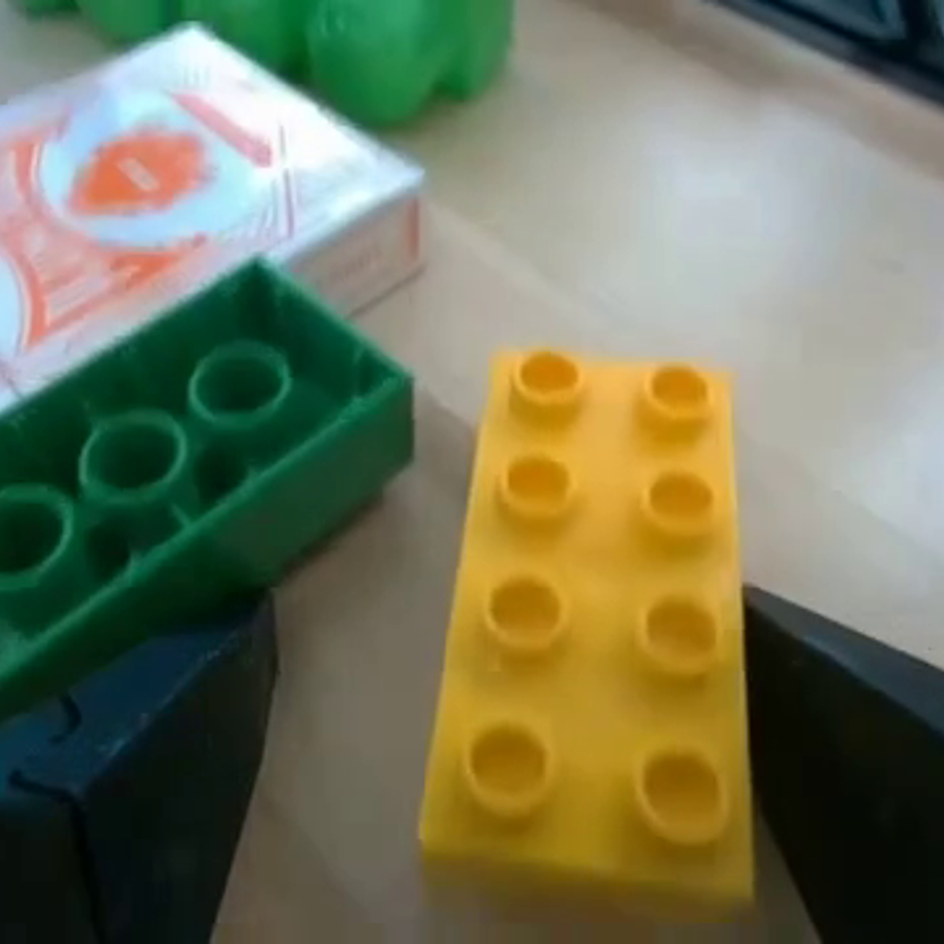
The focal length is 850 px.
If the green brick at (124, 486) slides left in the image, does the sideways gap between it and the yellow brick at (591, 609) get smaller?
no
After turning this image a quarter turn clockwise, is the green brick at (124, 486) below or above the yellow brick at (591, 609)?
above
